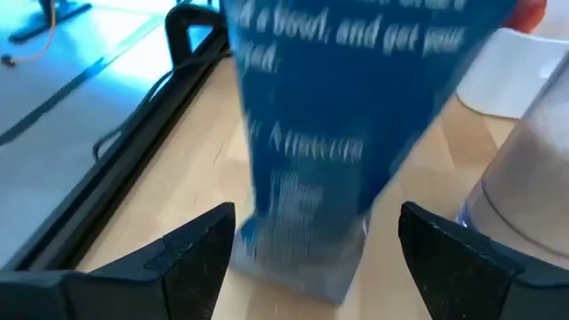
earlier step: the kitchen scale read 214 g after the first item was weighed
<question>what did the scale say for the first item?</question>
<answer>it read 214 g.</answer>
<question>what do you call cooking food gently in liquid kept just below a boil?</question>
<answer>simmering</answer>
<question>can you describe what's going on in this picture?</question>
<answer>a gripper with two black fingers is pointed at a blue item with white writing, over a light wooden surface. there's a greyish rounded object on the right and a white one with something red near the top right corner. on the left there's a black edge with a dark cable and a grey-blue area beyond it.</answer>
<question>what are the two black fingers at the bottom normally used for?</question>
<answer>they're used for gripping and holding objects.</answer>
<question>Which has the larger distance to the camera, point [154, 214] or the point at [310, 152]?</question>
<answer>point [154, 214]</answer>
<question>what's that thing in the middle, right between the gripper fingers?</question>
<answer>it's a blue item with lines of white printed text on it, maybe some kind of package.</answer>
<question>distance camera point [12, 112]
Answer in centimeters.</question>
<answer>141.6</answer>
